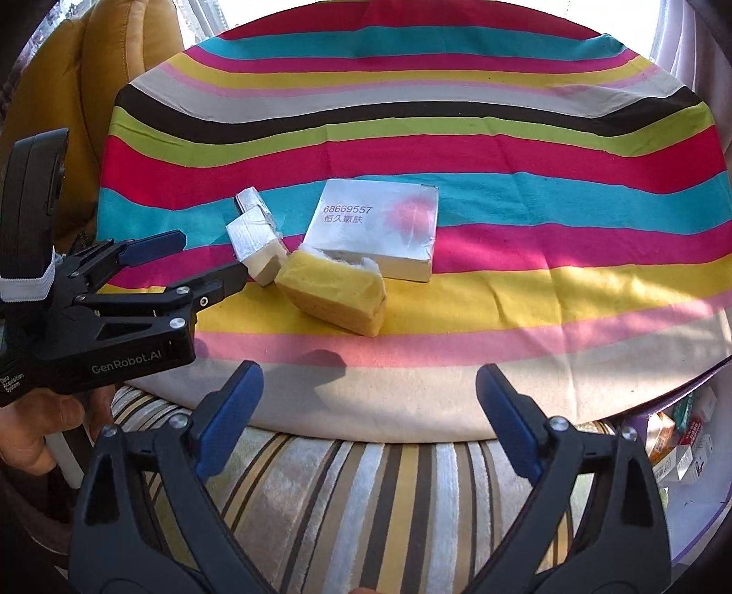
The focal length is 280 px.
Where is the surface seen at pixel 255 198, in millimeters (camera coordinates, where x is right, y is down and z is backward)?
(-101, -76, -225)

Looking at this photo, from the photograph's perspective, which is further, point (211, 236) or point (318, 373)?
point (211, 236)

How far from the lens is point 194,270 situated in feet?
0.770

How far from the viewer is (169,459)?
0.050 m

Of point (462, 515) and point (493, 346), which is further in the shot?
point (493, 346)

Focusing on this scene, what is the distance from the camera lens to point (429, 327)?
0.184m

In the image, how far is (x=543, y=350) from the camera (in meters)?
0.164

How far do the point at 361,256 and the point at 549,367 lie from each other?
0.490 ft

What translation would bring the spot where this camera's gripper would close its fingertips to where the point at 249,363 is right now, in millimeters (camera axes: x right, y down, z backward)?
(-51, -4, 23)

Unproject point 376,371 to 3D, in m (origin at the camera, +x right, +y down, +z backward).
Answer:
(0.004, 0.056, -0.176)

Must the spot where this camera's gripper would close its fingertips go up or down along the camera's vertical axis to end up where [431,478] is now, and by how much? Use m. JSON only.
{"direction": "down", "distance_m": 0.067}

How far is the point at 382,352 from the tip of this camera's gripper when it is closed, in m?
0.053

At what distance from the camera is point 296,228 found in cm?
23.6

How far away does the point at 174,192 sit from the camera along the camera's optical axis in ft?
0.920

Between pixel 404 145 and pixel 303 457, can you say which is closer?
pixel 303 457

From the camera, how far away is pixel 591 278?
0.587 ft

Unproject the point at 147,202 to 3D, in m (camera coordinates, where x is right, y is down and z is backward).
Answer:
(-0.278, -0.102, -0.258)

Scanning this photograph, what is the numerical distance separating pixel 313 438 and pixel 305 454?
0.73 inches

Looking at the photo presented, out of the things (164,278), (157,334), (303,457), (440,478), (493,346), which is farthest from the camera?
(164,278)

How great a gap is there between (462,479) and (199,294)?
0.539 ft

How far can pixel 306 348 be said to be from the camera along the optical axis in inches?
7.45

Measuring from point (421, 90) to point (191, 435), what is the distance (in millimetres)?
431

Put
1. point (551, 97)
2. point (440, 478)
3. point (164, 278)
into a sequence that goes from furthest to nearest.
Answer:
point (551, 97) → point (164, 278) → point (440, 478)

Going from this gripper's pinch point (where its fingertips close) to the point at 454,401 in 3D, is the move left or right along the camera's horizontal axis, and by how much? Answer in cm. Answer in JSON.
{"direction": "right", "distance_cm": 5.2}

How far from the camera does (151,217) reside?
261 mm

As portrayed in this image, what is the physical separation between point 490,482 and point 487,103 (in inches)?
16.04

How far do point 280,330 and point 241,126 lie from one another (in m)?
0.313
